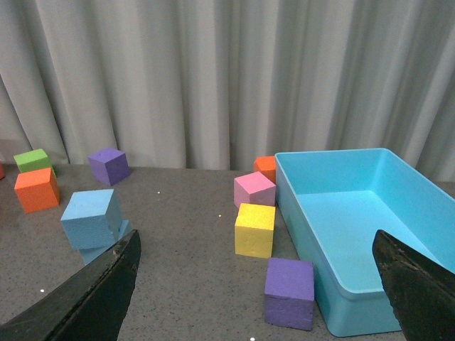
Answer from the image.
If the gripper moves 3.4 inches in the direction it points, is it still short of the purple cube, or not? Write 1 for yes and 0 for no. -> 1
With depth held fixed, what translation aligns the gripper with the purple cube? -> 2.6 inches to the right and 8.7 inches down.
